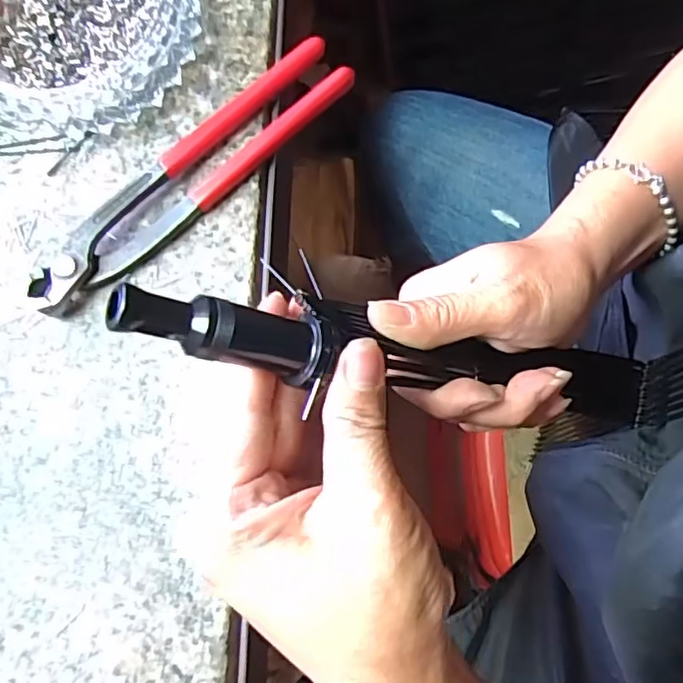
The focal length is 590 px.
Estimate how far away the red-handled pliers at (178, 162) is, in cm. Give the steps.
Opposite edges: (44, 314), (343, 66)
Physical size parallel to the image plane ≈ 19.9 cm
Size in pixels = √((343 - 44)² + (314 - 66)²) = 388 px
Depth = focal length × physical size / size in pixels = 590 × 19.9 / 388 = 30.3 cm
